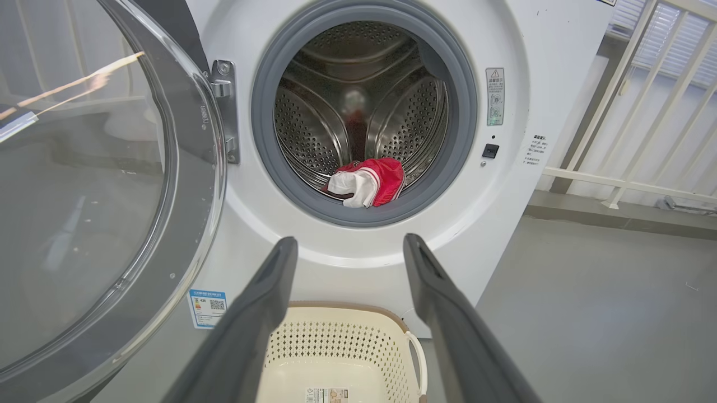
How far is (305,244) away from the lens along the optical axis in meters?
0.492

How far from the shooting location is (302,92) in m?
0.713

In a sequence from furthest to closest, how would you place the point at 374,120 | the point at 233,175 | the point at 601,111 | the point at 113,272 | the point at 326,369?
the point at 601,111
the point at 374,120
the point at 326,369
the point at 233,175
the point at 113,272

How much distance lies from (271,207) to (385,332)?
0.316m

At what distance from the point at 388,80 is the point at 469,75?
34.1cm

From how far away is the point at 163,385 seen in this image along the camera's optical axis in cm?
47.1

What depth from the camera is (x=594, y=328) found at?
0.734m

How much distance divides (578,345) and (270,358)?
29.94 inches

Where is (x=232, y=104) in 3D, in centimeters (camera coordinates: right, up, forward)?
(-16.8, 12.0, 37.5)

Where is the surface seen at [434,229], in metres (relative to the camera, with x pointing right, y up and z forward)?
(0.142, -0.066, 0.493)

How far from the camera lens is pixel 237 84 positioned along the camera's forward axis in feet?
1.213

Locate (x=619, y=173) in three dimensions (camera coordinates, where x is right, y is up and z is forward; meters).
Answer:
(1.347, 0.094, 1.340)

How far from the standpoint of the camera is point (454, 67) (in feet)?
1.236

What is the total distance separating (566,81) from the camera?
376 mm

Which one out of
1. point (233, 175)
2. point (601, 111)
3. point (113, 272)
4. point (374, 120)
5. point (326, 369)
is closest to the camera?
point (113, 272)

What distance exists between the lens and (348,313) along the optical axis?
0.527 meters

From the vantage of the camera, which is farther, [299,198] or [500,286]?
[500,286]

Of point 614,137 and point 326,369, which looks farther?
point 614,137

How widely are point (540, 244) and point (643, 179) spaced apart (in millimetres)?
834

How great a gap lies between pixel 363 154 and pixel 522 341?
0.635 metres

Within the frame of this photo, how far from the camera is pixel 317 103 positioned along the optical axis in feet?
2.385

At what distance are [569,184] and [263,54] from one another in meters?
1.638

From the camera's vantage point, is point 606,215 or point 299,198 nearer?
point 299,198
